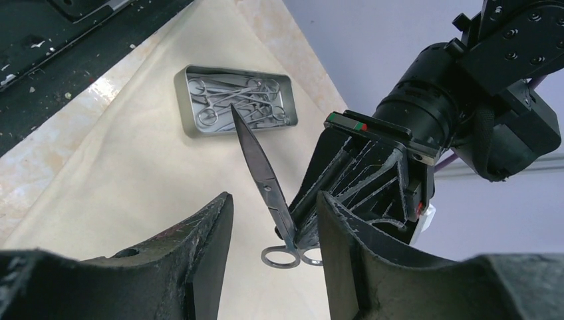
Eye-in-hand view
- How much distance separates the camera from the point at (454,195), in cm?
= 74.4
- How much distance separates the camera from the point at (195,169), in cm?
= 36.8
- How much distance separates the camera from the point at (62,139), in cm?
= 27.1
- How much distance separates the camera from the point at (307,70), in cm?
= 58.0
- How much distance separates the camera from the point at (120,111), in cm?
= 30.8
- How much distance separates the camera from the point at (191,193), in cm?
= 36.0
